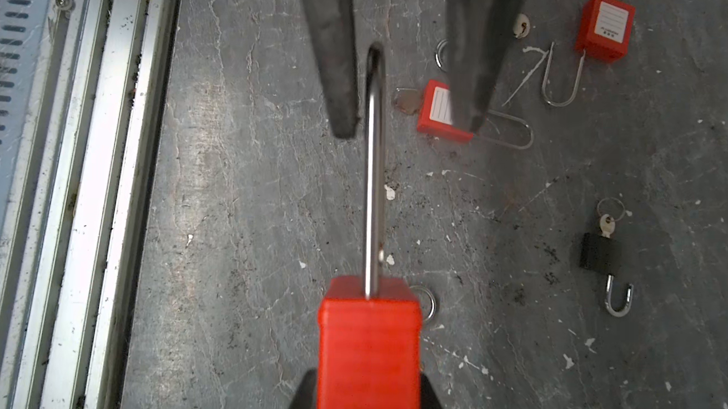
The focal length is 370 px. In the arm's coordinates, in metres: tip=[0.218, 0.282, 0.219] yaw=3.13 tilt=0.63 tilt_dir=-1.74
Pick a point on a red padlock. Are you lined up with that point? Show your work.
Red padlock: pixel (368, 349)
Spot straight below the gripper: (361, 390)
Error right in the picture ≈ -0.002 m
Error up in the picture ≈ 0.016 m
Picture right, in the arm's axes = (cos(yaw), sin(yaw)) = (cos(3.13), sin(3.13)) = (-1.000, 0.012)
Picture up, in the arm's axes = (-sin(yaw), cos(yaw)) = (-0.012, -1.000)
Move = error right × picture right + error up × picture up = -0.002 × (-1.000, 0.012) + 0.016 × (-0.012, -1.000) = (0.002, -0.016) m
Target = tip + move = (0.218, 0.282) + (0.002, -0.016) = (0.220, 0.266) m
Length of the move = √(0.002² + (-0.016)²) = 0.016 m
Lined up (within 0.02 m)? 0.016 < 0.02, so yes
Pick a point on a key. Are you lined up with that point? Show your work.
Key: pixel (407, 100)
Spot straight below the gripper: (361, 390)
Error right in the picture ≈ 0.061 m
Error up in the picture ≈ 0.143 m
Picture right, in the arm's axes = (cos(yaw), sin(yaw)) = (cos(3.13), sin(3.13)) = (-1.000, 0.012)
Picture up, in the arm's axes = (-sin(yaw), cos(yaw)) = (-0.012, -1.000)
Move = error right × picture right + error up × picture up = 0.061 × (-1.000, 0.012) + 0.143 × (-0.012, -1.000) = (-0.063, -0.142) m
Target = tip + move = (0.218, 0.282) + (-0.063, -0.142) = (0.155, 0.140) m
Length of the move = √((-0.063)² + (-0.142)²) = 0.155 m
Lined up (within 0.02 m)? 0.155 ≥ 0.02, so no
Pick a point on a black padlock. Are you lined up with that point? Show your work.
Black padlock: pixel (600, 252)
Spot straight below the gripper: (361, 390)
Error right in the picture ≈ 0.226 m
Error up in the picture ≈ 0.024 m
Picture right, in the arm's axes = (cos(yaw), sin(yaw)) = (cos(3.13), sin(3.13)) = (-1.000, 0.012)
Picture up, in the arm's axes = (-sin(yaw), cos(yaw)) = (-0.012, -1.000)
Move = error right × picture right + error up × picture up = 0.226 × (-1.000, 0.012) + 0.024 × (-0.012, -1.000) = (-0.226, -0.021) m
Target = tip + move = (0.218, 0.282) + (-0.226, -0.021) = (-0.008, 0.261) m
Length of the move = √((-0.226)² + (-0.021)²) = 0.227 m
Lined up (within 0.02 m)? 0.227 ≥ 0.02, so no
